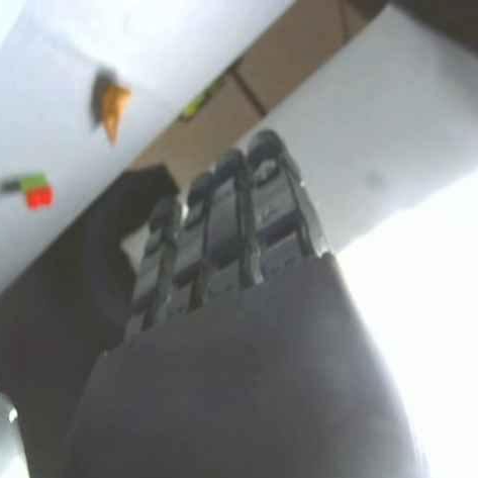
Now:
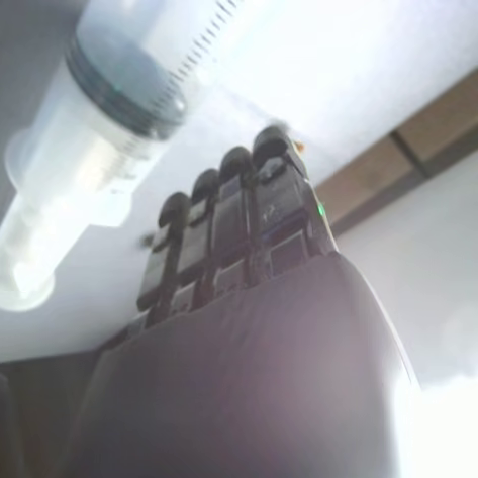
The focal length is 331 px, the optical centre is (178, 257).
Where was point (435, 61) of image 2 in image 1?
[229, 17]
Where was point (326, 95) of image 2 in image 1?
[142, 44]
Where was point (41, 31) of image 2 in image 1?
out of view
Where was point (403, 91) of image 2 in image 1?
[210, 43]
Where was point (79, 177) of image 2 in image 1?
out of view
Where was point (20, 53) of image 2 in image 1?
out of view
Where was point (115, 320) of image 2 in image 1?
out of view
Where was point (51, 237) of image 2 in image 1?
out of view
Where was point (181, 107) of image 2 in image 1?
out of view
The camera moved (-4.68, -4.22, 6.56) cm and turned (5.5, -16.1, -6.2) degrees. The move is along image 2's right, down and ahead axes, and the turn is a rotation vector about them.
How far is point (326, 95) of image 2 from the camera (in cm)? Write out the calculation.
Same point in image 1: (142, 44)
Lens distortion: small
With the camera's turn undone = (142, 44) rotated by (-5.5, 16.1, 6.2) degrees = (256, 86)
Disparity in x = 256 − 326 = -70 px
Pixels from centre = 256 − 178 = 78 px
Depth = (focal length × move right − pixels from centre × move ahead) / disparity = (331 × (-4.68) − 78 × 6.56) / (-70) = (-1549.08 − 511.68) / (-70) = -2060.76 / (-70) = 29.4 cm
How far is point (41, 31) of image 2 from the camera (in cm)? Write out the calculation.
Same point in image 1: out of view, so can't triangulate
Depth by eye ≈ 18.1 cm
